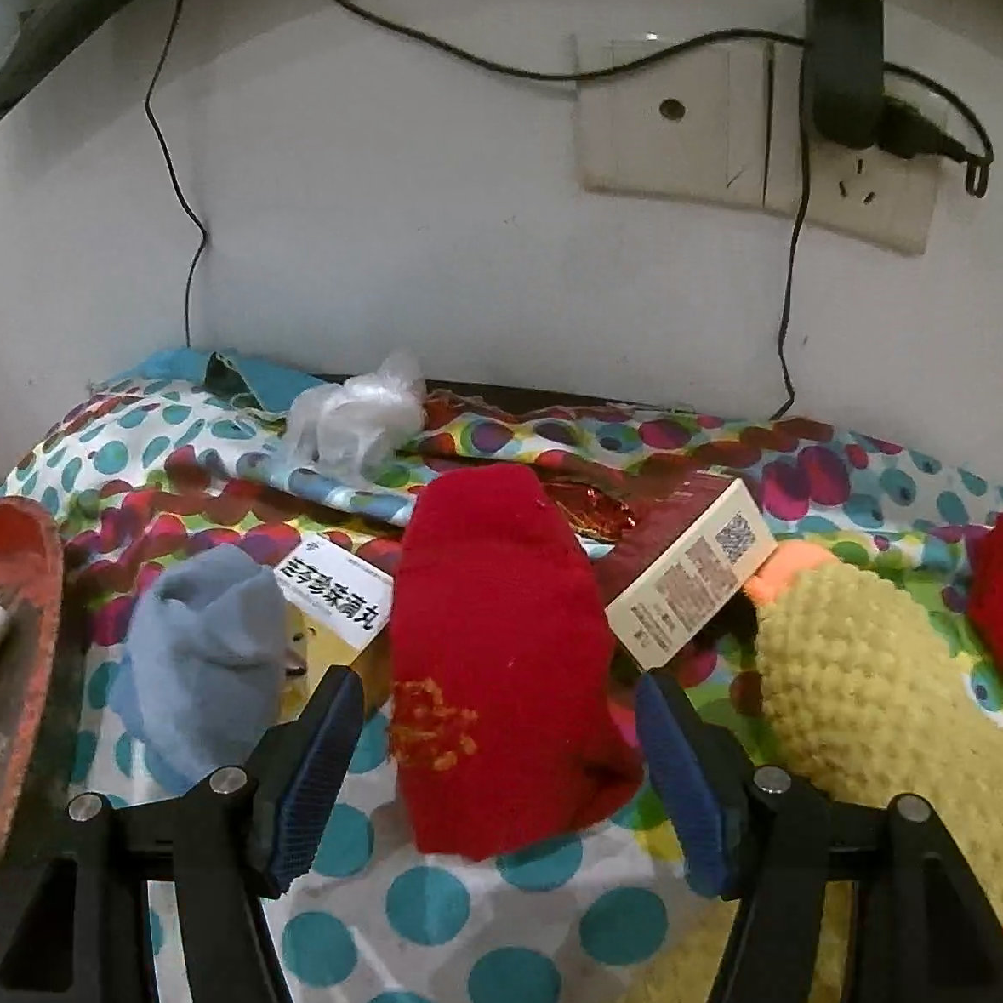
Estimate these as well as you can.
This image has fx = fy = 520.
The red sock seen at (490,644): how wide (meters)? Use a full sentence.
The red sock seen at (490,644) is approximately 0.056 meters in width.
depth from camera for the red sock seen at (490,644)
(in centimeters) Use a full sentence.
The estimated depth of the red sock seen at (490,644) from the camera is 11.8 centimeters.
